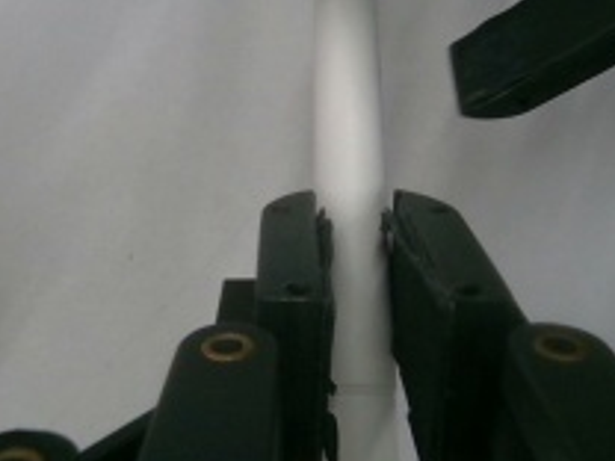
In camera coordinates, the white pen located at [347, 78] has a depth of 9.8 cm.
The scene depth at point [196, 25] is 18.7 cm.
From the lens, point [113, 39] is about 18.3 cm away.
Straight-line distance, the white pen located at [347, 78] to point [196, 25]: 10.3 cm.
From the lens, point [507, 415] is about 7.4 cm away.
Relative to the camera, point [45, 137] sits at a depth of 17.5 cm.
